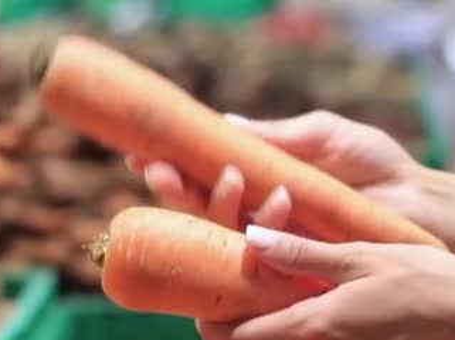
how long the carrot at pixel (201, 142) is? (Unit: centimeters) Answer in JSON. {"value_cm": 24.6}
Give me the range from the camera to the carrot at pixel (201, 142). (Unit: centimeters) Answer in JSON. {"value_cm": 85.1}
